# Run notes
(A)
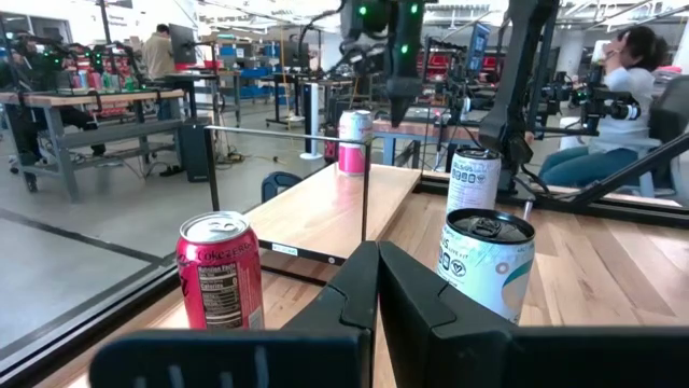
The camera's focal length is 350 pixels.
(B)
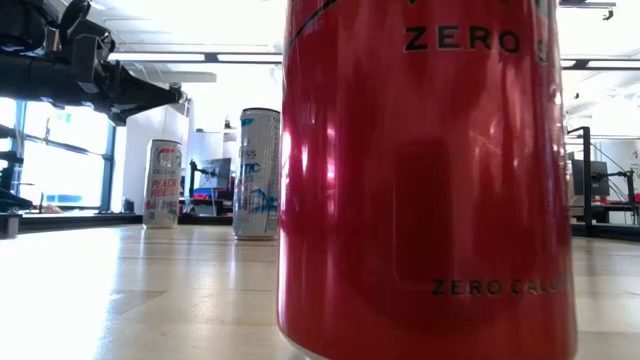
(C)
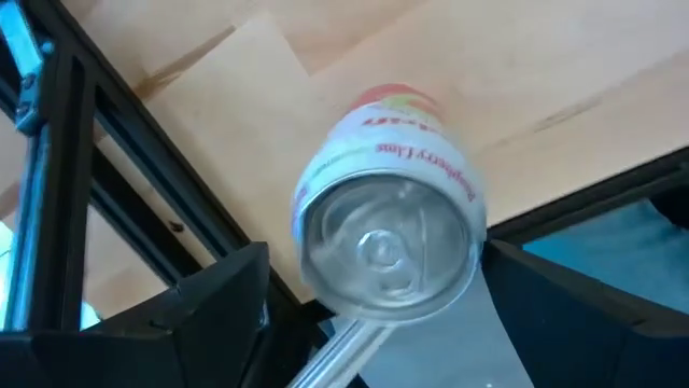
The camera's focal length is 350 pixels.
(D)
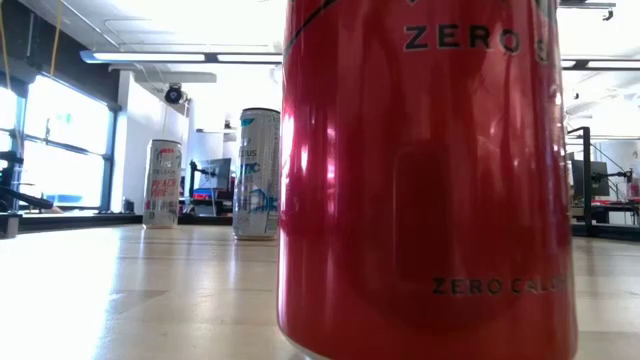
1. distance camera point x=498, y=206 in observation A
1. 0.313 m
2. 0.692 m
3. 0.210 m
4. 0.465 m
2
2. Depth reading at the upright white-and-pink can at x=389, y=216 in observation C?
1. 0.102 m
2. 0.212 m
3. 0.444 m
1
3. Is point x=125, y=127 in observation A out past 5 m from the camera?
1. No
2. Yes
1
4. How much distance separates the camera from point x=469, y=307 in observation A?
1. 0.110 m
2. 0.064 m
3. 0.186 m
2
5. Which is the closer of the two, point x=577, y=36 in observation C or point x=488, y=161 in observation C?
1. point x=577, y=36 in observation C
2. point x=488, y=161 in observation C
1
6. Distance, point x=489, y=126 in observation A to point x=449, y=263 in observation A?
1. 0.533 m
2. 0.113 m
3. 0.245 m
1
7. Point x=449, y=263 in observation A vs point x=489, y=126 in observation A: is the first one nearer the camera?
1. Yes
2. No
1
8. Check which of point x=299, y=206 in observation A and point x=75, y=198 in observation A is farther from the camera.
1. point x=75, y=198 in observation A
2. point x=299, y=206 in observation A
1
